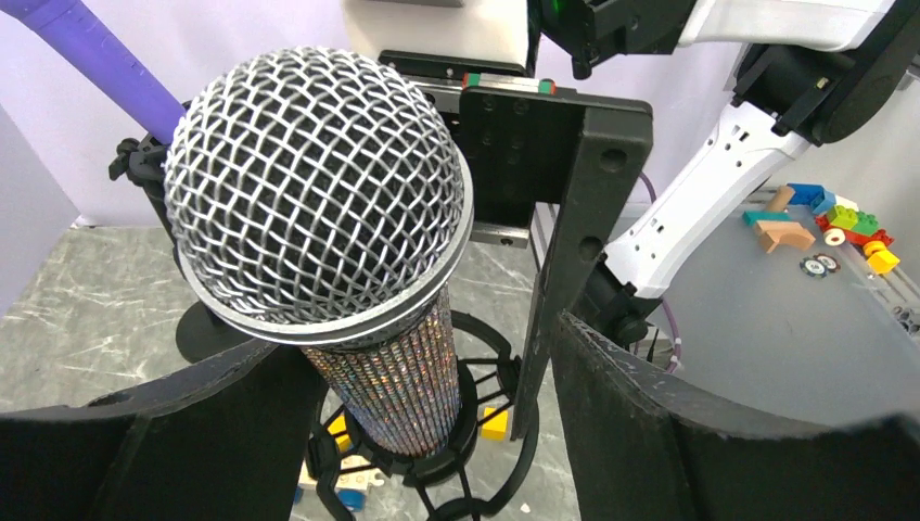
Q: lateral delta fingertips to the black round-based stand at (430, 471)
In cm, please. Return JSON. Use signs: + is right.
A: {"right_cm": -0.5}
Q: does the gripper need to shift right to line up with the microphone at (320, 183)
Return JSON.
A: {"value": false}
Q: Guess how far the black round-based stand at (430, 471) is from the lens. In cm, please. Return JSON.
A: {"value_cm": 18.6}
